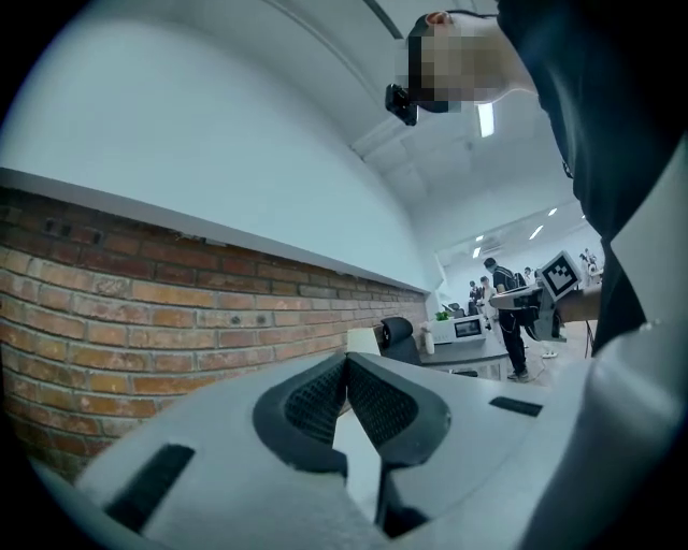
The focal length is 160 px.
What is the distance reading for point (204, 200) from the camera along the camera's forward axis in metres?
0.314

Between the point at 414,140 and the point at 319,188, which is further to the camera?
the point at 414,140

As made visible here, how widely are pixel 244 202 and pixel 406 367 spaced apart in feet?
1.746

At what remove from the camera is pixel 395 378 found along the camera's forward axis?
0.242ft

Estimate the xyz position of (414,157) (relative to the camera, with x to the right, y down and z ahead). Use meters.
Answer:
(0.949, -1.611, 1.816)

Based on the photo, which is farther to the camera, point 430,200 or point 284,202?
point 430,200

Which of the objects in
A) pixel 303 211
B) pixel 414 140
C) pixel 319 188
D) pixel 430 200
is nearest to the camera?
pixel 303 211

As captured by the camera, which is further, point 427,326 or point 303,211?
point 427,326

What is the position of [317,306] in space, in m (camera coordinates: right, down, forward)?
(-0.118, 0.136, 0.715)

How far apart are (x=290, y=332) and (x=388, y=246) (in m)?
1.012

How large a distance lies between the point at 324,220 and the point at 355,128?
1564 mm

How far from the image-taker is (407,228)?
7.531 ft

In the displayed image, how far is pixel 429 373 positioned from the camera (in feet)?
0.249

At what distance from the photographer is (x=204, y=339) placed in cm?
34.8

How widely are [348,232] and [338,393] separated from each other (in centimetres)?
80.0

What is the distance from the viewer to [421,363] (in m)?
1.075

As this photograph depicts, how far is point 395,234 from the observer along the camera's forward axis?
5.156 ft

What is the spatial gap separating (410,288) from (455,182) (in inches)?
89.98

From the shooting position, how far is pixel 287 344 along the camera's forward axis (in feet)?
1.796

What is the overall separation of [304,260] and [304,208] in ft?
0.681

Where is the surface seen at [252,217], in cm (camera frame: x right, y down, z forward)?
(-26.5, -17.0, 41.9)

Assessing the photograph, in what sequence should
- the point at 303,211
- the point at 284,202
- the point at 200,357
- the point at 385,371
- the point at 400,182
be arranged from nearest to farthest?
the point at 385,371 → the point at 200,357 → the point at 284,202 → the point at 303,211 → the point at 400,182

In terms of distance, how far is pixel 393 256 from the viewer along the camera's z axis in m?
1.321
